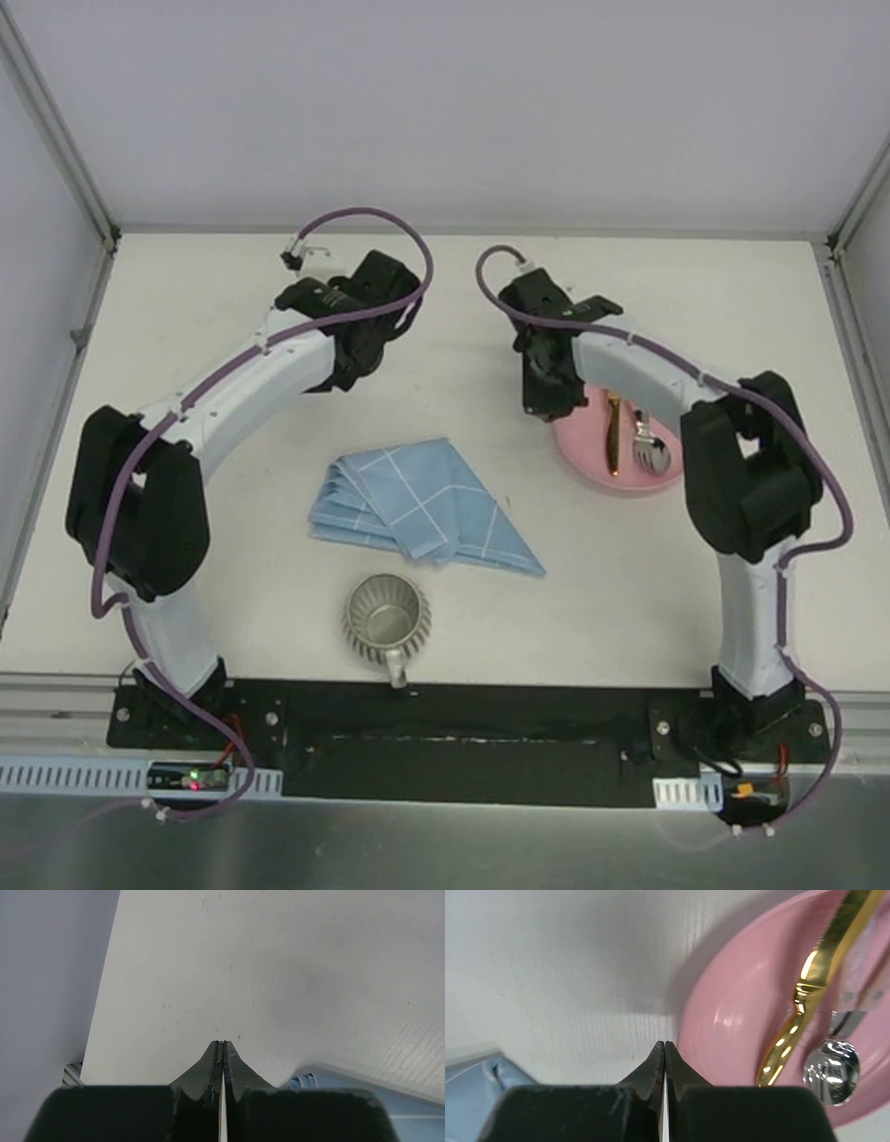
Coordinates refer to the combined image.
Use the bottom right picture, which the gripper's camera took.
The distance between the lens and pixel 506,941 is 14.2 cm.
distance from pixel 864,1035 to the glossy pink plate at 728,1026 is roughly 11.2 cm
Along the camera's viewing axis, the polished spoon at 832,1071 is 17.7 cm out.
In the depth comparison of the gold utensil at 807,990 and the glossy pink plate at 728,1026, the closer one is the gold utensil.
The estimated depth of pixel 533,919 from the camera is 13.7 cm.
In the real scene, the polished spoon at 832,1071 and the gold utensil at 807,990 are separated by 7.6 cm, point to point.
In this photo, of pixel 468,1064 and pixel 726,943, the one closer to the camera is pixel 726,943.
The range from the camera to pixel 814,1049 is 17.4 cm.
